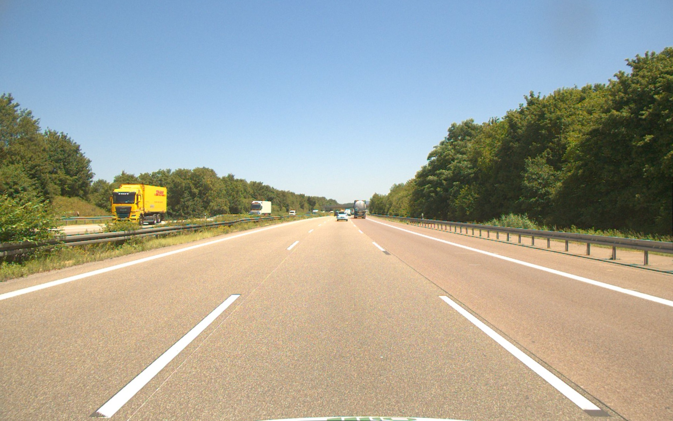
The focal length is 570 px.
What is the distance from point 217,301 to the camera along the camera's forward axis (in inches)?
376

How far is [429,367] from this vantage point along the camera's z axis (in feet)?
18.6

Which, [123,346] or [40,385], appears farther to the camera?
[123,346]

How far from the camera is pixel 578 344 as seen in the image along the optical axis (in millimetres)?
6736

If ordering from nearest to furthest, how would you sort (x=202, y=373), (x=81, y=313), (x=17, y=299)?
(x=202, y=373) < (x=81, y=313) < (x=17, y=299)

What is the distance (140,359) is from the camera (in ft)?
19.1

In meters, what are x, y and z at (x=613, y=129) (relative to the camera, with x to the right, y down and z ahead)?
(17.82, -4.83, 37.08)

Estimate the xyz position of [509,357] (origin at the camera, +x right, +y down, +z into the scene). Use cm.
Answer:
(182, 155, 615)

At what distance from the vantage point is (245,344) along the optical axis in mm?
6531

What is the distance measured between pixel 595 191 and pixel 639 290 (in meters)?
29.8

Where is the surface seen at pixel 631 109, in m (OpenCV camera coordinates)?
(18.73, -6.01, 36.57)

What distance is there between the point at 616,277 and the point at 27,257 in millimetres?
15256

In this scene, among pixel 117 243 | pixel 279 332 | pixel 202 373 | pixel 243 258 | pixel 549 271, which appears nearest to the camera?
pixel 202 373

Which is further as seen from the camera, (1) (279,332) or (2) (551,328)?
(2) (551,328)

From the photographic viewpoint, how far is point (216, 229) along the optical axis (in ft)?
117

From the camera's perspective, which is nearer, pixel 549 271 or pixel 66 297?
pixel 66 297

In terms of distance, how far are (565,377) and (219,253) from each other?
16.0m

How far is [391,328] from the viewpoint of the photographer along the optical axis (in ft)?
24.6

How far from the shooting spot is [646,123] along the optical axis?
35.3 meters

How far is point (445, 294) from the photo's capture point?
10.7m

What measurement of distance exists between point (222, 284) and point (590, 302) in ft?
23.1

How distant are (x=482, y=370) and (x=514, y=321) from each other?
2.73 metres

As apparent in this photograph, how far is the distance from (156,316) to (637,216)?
34.3m
